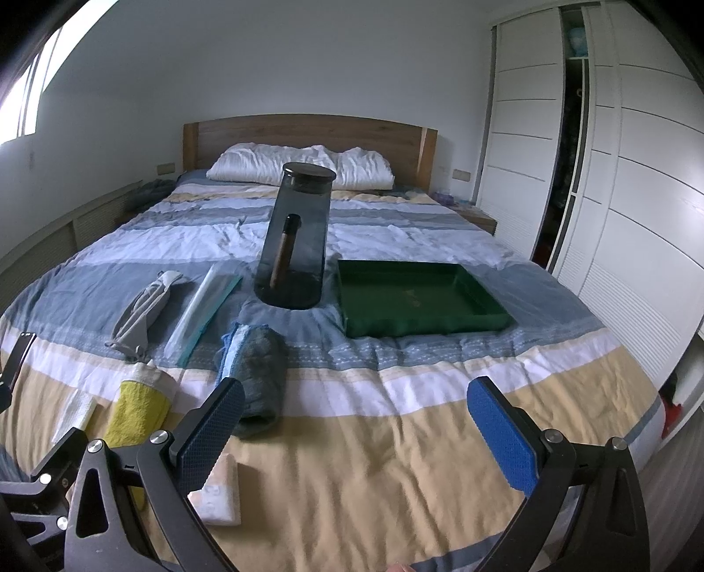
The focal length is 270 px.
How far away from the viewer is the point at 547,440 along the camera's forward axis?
0.203 ft

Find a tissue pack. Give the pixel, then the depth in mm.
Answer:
(220, 493), 184 mm

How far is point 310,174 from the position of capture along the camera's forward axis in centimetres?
40.2

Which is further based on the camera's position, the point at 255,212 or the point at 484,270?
the point at 255,212

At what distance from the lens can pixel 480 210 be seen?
196.4cm

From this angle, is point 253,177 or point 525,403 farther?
point 253,177

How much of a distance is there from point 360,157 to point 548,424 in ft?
5.00

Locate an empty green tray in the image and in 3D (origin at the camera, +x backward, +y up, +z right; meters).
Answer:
[423, 326], at (-0.458, -0.041, 0.108)

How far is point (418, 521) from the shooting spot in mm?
207

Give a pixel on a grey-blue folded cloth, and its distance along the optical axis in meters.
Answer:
(260, 374), 0.293 meters

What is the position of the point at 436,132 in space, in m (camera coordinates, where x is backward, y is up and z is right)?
(-1.673, 1.240, 0.562)

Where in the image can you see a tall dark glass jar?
(295, 247)

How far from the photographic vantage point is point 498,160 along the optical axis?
1720 mm

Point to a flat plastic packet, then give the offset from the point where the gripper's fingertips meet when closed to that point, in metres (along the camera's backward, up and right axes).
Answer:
[207,304], offset (-0.293, 0.033, -0.262)

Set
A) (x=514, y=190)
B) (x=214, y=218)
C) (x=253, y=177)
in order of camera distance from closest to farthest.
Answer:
(x=214, y=218), (x=253, y=177), (x=514, y=190)

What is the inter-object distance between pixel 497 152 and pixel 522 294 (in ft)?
5.57

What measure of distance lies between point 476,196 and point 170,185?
2336 mm

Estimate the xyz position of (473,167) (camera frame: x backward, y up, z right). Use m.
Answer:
(-1.954, 1.119, 0.953)

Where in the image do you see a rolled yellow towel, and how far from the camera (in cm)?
(139,414), 21.6 cm

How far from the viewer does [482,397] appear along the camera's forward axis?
3.82 inches

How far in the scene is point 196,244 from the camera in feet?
2.24

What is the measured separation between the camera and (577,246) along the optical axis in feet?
3.85

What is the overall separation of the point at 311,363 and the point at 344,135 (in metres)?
1.74
